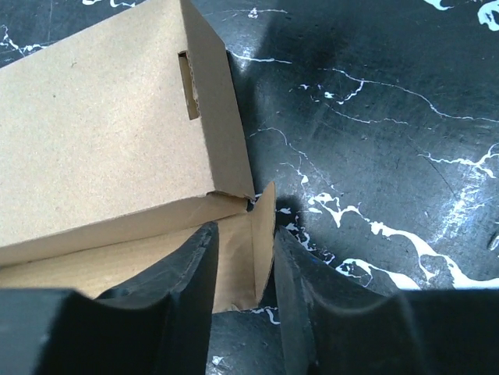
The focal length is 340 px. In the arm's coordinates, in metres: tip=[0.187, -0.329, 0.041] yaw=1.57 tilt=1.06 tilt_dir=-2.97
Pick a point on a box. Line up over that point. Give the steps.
Box: at (73, 133)
Where the gripper would land: (254, 232)
Gap right in the picture: about -0.071 m
Gap up in the picture: about 0.043 m
Picture right, in the arm's axes = (cos(yaw), sin(yaw)) = (cos(1.57), sin(1.57)) = (0.001, 1.000)
Picture up, in the arm's axes = (-sin(yaw), cos(yaw)) = (-1.000, 0.001)
Move = gap right * picture right + gap up * picture up = -0.071 * (0.001, 1.000) + 0.043 * (-1.000, 0.001) = (-0.043, -0.071) m
Goal = tip + move = (0.187, -0.329) + (-0.043, -0.071) = (0.144, -0.400) m
Distance to move = sqrt((-0.043)^2 + (-0.071)^2) = 0.083 m
Lined up before the move (within 0.02 m)? 0.083 >= 0.02, so no
